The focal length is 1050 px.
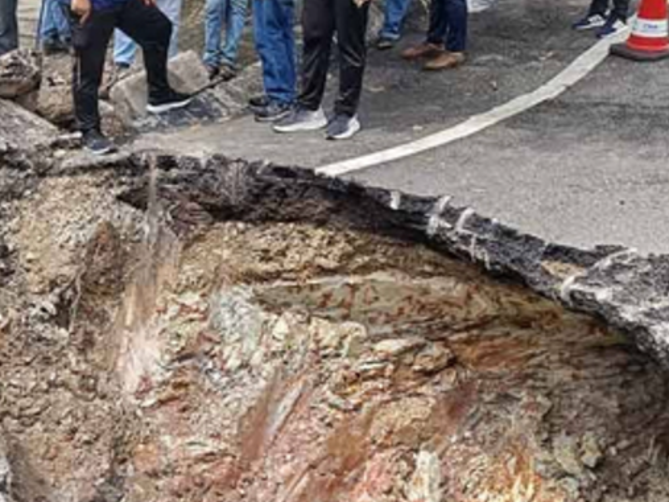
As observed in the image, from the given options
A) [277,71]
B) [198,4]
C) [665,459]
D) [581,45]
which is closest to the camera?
[665,459]

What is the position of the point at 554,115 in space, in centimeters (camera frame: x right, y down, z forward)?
(128, -79, 613)

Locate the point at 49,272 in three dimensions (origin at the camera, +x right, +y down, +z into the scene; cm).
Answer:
(-123, 9, 449)

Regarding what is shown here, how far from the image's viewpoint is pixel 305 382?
4901mm

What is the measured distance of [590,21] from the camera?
789 centimetres

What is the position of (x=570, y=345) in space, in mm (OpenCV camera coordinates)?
(1004, 399, 4538)

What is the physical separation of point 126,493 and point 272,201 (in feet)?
4.89

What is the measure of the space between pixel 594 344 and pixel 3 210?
104 inches

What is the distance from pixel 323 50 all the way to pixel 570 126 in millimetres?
1461

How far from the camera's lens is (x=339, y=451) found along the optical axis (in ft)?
16.0

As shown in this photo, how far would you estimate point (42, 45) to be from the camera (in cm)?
705

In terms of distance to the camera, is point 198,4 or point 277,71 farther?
point 198,4

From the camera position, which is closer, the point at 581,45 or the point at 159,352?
the point at 159,352

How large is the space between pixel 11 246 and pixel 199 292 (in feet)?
2.99

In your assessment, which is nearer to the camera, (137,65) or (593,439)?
(593,439)

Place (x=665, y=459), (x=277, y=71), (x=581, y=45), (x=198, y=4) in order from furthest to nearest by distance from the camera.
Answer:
(x=198, y=4) > (x=581, y=45) > (x=277, y=71) > (x=665, y=459)

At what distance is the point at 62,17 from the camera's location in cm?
721

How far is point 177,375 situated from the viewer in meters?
4.84

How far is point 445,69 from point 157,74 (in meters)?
2.05

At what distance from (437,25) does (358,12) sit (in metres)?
1.64

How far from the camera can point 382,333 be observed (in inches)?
193

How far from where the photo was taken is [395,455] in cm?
492

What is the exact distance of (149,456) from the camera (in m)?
4.48
